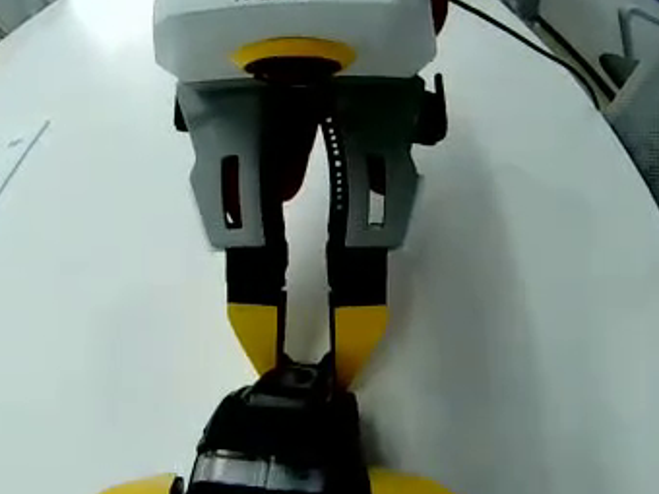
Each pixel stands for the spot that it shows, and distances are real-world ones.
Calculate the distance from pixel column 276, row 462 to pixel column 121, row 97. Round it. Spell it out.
forty-one centimetres

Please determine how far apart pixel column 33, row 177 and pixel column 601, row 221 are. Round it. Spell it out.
forty-six centimetres

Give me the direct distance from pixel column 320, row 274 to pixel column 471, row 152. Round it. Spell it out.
fifteen centimetres

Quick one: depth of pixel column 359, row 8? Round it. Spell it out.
seven centimetres

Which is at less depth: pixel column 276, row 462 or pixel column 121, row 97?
pixel column 276, row 462

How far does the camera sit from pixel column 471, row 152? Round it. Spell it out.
twenty-eight centimetres

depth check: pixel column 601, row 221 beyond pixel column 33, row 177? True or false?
false

